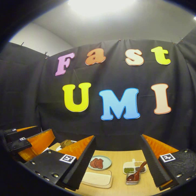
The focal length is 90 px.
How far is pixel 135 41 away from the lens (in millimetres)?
821

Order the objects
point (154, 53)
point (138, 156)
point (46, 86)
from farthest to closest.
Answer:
point (46, 86) > point (154, 53) > point (138, 156)

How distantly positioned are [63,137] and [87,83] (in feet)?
2.40

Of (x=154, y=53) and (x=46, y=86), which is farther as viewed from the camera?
(x=46, y=86)

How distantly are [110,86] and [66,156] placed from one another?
2.506ft

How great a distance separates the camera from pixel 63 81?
3.035 ft

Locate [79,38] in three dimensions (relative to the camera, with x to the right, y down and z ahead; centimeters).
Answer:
(-64.3, -187.2, 186.0)

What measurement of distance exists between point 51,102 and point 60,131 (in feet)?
1.28

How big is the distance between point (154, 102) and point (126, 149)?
0.58 metres

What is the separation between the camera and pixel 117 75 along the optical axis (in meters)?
0.79

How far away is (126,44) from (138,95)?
0.75 metres

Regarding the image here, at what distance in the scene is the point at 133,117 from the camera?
697 mm

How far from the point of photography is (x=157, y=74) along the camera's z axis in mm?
681

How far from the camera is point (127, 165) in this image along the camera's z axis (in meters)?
0.42

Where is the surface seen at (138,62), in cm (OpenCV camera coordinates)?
(39.7, -42.6, 75.9)

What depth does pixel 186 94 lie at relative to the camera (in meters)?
0.51

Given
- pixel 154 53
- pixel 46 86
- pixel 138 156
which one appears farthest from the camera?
pixel 46 86

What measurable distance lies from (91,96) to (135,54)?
0.70 meters

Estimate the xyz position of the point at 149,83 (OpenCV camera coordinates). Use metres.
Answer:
(0.468, -0.155, 0.696)

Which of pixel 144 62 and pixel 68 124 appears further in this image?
pixel 68 124

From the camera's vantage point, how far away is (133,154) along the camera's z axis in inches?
21.68

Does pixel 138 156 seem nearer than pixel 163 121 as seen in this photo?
Yes

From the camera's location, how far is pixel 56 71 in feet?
3.17
